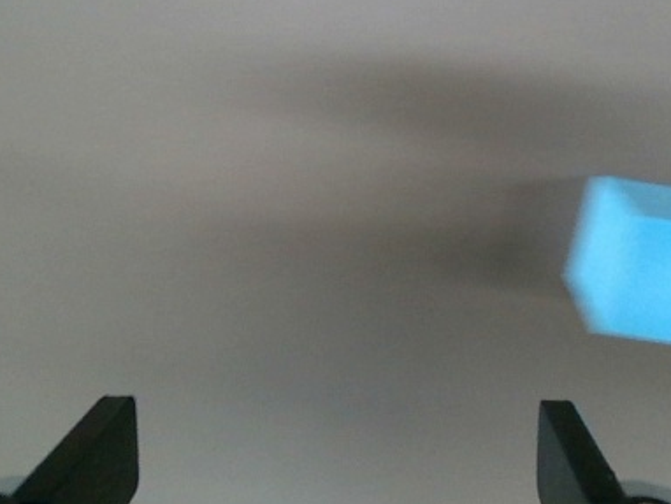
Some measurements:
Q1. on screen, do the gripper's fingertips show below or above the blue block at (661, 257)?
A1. In the picture, the gripper's fingertips are below the blue block at (661, 257).

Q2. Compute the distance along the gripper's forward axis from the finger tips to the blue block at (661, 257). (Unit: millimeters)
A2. 108 millimeters in the pointing direction.

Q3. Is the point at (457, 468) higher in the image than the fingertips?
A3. No.

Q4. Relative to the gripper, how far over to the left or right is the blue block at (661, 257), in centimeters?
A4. From here, 12.1 centimeters right.

